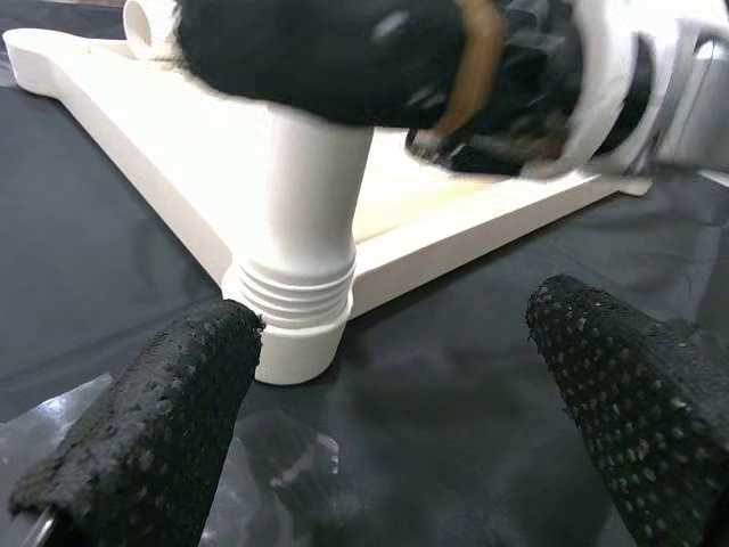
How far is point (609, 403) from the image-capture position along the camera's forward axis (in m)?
0.074

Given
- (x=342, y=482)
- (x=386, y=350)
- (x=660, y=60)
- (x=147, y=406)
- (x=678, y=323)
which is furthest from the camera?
(x=678, y=323)

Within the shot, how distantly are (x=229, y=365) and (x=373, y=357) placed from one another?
0.174 m

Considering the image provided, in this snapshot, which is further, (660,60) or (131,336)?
(131,336)

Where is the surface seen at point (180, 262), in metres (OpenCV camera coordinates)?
(-0.106, -0.005, 0.264)

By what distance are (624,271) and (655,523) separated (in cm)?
37.4

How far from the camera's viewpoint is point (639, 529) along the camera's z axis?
0.068 meters

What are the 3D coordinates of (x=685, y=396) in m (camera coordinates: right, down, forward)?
(0.042, 0.016, 0.061)

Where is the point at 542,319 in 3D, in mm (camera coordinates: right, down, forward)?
(37, 10, 97)

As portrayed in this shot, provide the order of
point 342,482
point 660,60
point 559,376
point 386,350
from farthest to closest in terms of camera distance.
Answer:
point 386,350, point 342,482, point 660,60, point 559,376

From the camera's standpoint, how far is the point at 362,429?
218 millimetres

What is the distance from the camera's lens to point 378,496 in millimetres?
195

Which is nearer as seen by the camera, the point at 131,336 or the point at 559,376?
the point at 559,376

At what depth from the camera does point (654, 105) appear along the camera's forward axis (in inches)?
4.87

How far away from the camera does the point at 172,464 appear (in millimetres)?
62

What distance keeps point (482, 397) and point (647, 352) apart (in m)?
0.189

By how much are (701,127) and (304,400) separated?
0.604 ft

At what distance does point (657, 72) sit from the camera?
0.120m

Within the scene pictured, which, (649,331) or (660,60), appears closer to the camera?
(649,331)

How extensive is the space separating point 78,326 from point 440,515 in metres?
0.189

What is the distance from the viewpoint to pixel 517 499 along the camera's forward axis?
0.678 feet

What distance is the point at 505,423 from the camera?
238mm

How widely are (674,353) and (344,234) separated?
0.122 meters
